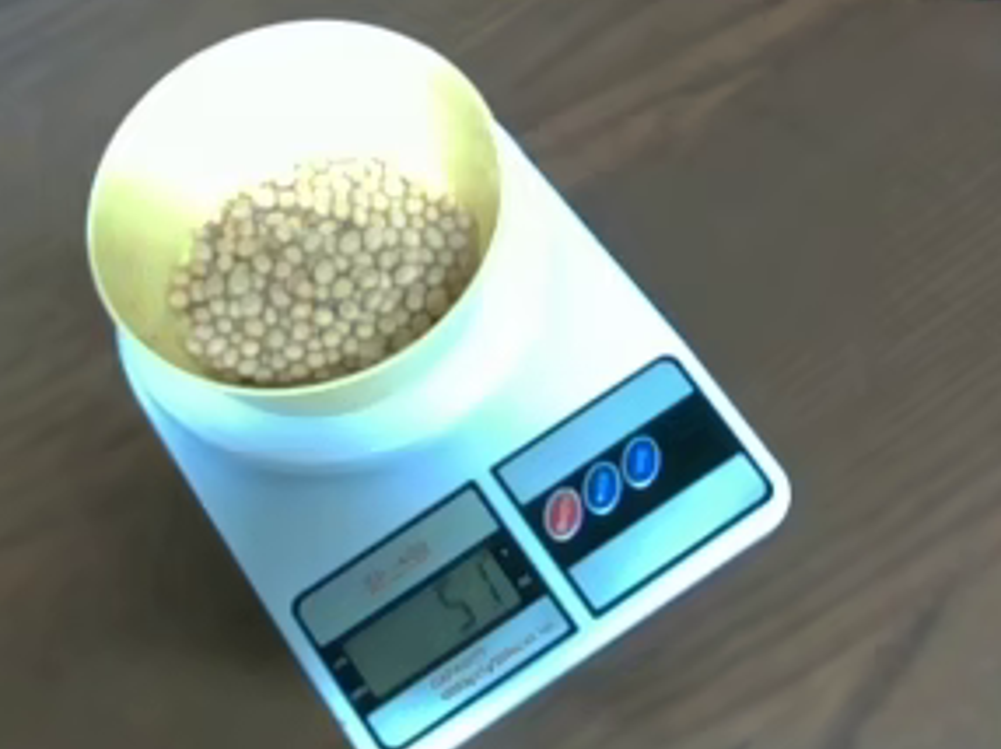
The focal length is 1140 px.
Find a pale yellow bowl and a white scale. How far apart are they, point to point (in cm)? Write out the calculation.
Pale yellow bowl: at (313, 89), depth ~ 34.4 cm
White scale: at (470, 523), depth ~ 34.2 cm
Gap in the image plane ~ 14.0 cm
Depth gap = 34.4 - 34.2 = 0.2 cm
Straight-line distance = sqrt(gap in the image plane**2 + depth gap**2) = sqrt(14.0**2 + 0.2**2) = 14.0 cm
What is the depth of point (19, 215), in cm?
42.4
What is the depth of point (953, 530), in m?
0.345
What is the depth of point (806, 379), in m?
0.366
